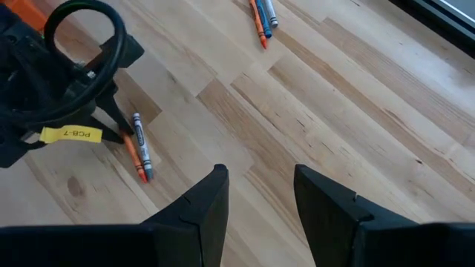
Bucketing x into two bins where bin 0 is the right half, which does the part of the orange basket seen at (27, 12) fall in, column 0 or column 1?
Column 1
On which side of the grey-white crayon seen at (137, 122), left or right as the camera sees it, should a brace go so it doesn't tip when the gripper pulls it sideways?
Right
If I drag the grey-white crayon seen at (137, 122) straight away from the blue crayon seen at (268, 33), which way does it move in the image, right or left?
Left
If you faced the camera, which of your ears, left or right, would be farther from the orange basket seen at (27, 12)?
Left
